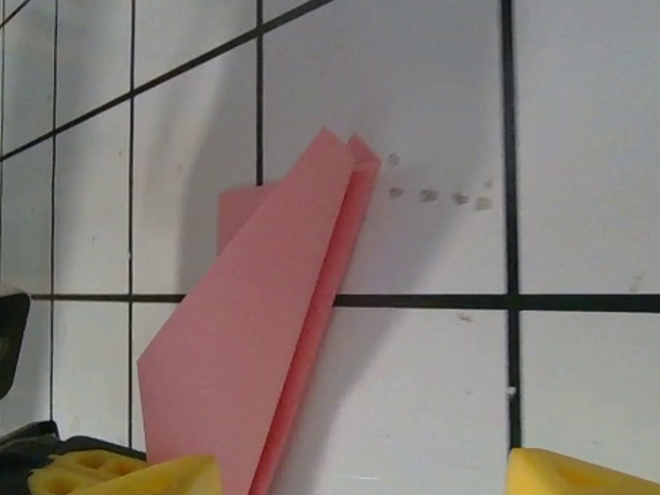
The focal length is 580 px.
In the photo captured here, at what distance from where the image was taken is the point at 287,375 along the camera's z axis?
0.622 feet

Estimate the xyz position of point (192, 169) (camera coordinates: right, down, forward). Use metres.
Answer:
(-0.058, -0.033, 0.248)

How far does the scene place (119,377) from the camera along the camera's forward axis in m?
0.287

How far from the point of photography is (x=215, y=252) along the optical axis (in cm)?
23.3

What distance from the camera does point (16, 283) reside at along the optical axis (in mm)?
396

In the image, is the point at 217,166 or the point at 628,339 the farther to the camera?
the point at 217,166

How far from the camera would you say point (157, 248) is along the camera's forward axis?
26.5 centimetres

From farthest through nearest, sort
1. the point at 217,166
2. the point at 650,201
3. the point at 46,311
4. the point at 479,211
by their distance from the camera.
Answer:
1. the point at 46,311
2. the point at 217,166
3. the point at 479,211
4. the point at 650,201

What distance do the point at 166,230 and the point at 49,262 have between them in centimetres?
13.8

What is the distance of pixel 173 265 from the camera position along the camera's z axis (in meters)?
0.255

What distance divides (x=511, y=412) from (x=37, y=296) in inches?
12.78

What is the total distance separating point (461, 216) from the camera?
0.154m

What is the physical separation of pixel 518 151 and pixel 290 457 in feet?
0.411

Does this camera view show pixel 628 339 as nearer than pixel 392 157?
Yes

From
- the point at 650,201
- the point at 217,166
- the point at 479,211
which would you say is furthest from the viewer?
the point at 217,166

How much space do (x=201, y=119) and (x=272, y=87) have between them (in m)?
0.046

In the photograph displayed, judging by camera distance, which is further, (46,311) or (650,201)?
(46,311)

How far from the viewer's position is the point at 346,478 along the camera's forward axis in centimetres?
17.8

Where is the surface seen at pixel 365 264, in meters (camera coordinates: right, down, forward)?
(0.011, 0.005, 0.177)

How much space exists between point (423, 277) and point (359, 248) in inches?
1.01

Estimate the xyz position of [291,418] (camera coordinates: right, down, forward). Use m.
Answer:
(-0.013, 0.058, 0.194)

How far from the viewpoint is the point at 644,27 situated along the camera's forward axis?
12.4cm

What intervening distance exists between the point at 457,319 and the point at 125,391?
7.60 inches
